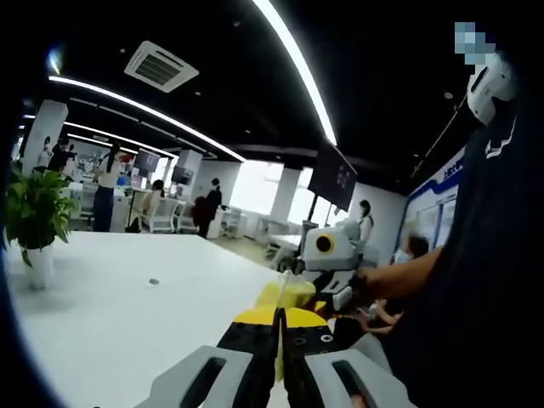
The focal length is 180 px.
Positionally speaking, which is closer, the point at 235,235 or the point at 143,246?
the point at 143,246

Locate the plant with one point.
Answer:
(33,217)

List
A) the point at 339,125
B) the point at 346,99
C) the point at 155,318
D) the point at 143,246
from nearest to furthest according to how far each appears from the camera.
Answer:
1. the point at 155,318
2. the point at 143,246
3. the point at 346,99
4. the point at 339,125

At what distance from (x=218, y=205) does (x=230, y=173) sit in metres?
2.254

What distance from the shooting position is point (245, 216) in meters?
4.554

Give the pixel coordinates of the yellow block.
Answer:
(289, 293)

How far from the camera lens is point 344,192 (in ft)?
4.112

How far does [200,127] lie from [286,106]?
7.983ft

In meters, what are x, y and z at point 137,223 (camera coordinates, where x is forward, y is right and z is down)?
(2.086, -2.168, 0.062)

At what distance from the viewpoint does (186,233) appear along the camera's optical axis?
9.179ft

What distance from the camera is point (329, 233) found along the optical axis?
263mm

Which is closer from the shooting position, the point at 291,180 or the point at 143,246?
the point at 143,246

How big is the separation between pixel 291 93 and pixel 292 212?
2.954 metres

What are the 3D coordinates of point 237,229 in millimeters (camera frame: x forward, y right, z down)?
(4450, -1085, 277)

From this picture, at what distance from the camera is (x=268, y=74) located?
1.800 meters

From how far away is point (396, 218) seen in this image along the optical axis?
11.423 feet

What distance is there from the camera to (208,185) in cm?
553.9

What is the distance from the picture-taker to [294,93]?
2.163m

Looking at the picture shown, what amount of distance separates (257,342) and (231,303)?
578 millimetres
